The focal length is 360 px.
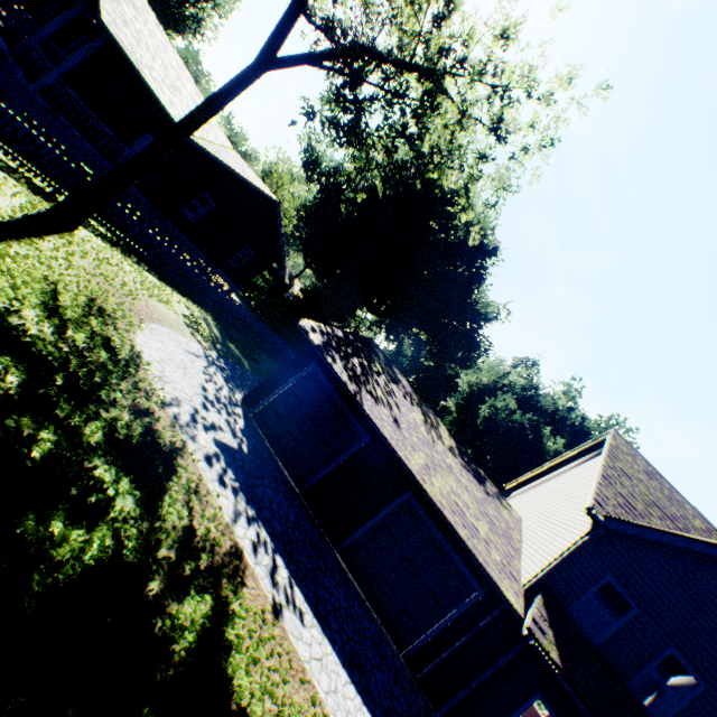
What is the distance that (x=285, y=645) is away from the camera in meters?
6.29

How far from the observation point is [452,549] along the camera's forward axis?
426 inches

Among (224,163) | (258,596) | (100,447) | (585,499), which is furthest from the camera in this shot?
(224,163)

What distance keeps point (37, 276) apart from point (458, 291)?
127 ft

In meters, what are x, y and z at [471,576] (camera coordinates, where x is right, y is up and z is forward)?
(3.31, -6.41, 10.55)

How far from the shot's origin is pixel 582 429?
44.4 meters

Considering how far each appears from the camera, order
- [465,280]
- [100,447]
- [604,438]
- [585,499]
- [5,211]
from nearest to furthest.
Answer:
[100,447]
[5,211]
[585,499]
[604,438]
[465,280]

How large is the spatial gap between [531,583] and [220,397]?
10.8 metres

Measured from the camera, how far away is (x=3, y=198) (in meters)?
8.21

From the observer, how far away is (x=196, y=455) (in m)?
7.97

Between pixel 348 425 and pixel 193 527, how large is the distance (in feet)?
22.2

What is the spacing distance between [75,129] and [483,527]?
21772 mm

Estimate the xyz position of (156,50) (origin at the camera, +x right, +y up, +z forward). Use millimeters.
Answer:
(-8739, 13289, 15492)

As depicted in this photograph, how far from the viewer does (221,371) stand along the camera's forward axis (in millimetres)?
13516

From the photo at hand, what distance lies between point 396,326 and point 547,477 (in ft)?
88.6

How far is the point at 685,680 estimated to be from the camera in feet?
53.0

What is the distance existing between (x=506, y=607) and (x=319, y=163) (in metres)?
38.4

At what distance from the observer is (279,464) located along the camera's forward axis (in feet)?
40.1

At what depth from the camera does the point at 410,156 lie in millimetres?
34031

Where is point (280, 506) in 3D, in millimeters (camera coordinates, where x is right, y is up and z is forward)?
(-2168, -4134, 9984)

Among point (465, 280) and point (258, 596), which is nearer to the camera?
point (258, 596)

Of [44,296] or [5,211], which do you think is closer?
[44,296]

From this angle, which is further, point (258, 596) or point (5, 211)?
point (5, 211)
